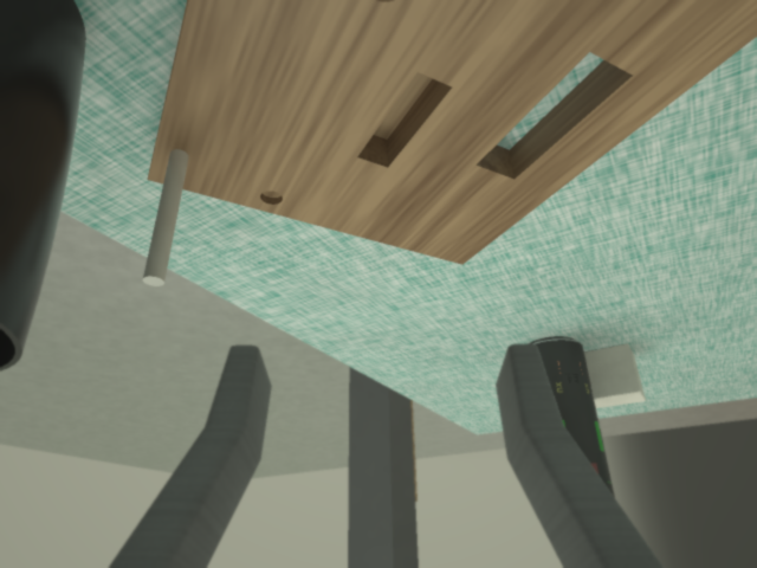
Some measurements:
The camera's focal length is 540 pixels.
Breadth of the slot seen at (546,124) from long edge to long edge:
2 cm
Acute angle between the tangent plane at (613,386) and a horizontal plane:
90 deg
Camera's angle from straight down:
62 deg
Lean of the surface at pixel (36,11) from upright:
8 deg
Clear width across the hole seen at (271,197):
1 cm
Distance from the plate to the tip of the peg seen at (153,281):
6 cm
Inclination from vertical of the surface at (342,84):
90 deg
